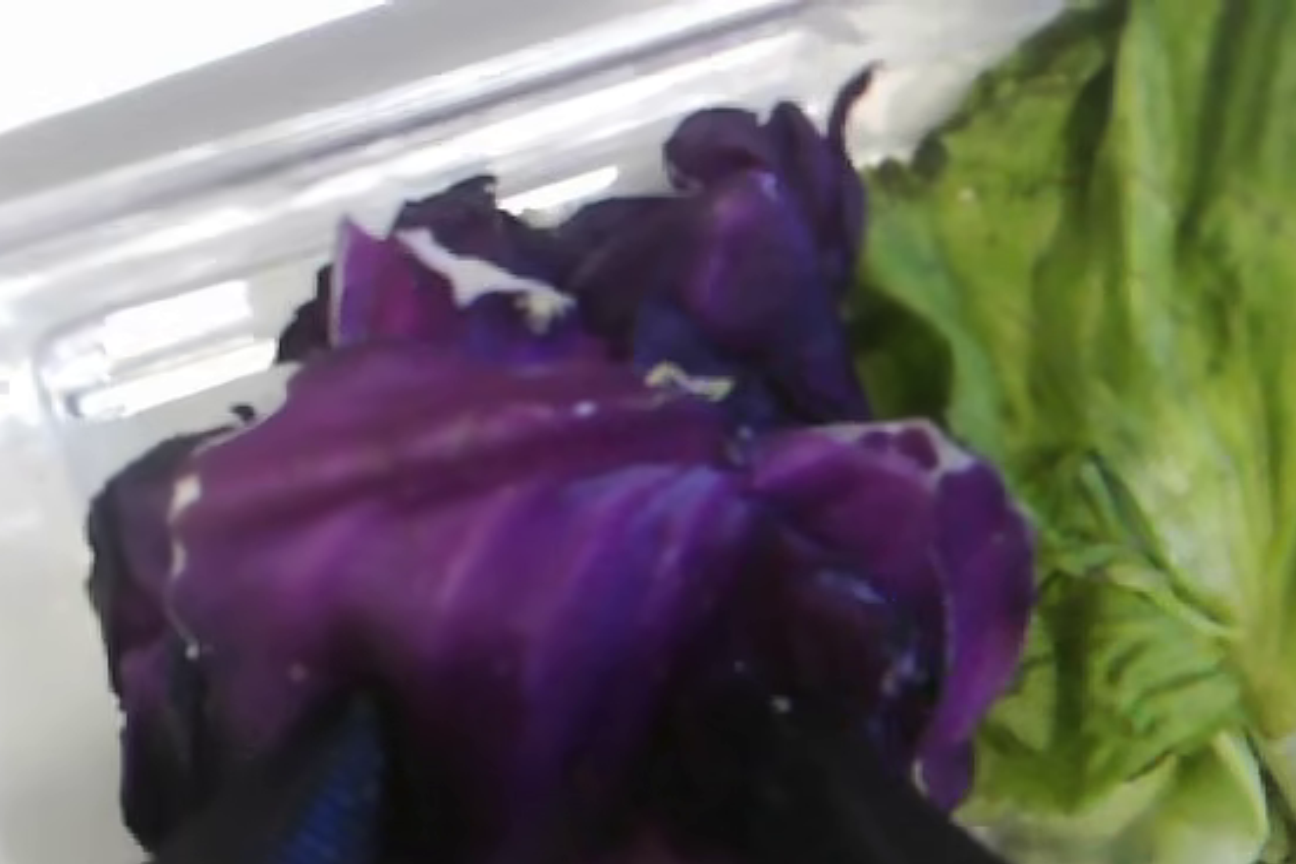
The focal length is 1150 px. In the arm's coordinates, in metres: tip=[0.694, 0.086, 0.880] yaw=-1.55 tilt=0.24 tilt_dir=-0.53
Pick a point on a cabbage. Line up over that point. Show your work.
Cabbage: at (578, 611)
Spot straight below the gripper: (566, 775)
Offset right in the picture ≈ -0.001 m
Offset up in the picture ≈ 0.022 m
Picture right, in the arm's axes = (cos(yaw), sin(yaw)) = (cos(-1.55), sin(-1.55)) = (0.021, -1.000)
Picture up, in the arm's axes = (-sin(yaw), cos(yaw)) = (1.000, 0.021)
Move = offset right × picture right + offset up × picture up = -0.001 × (0.021, -1.000) + 0.022 × (1.000, 0.021) = (0.022, 0.001) m
Goal = tip + move = (0.694, 0.086) + (0.022, 0.001) = (0.716, 0.087) m
Length of the move = √(0.022² + 0.001²) = 0.022 m
Lined up already (within 0.02 m)? 0.022 ≥ 0.02, so no
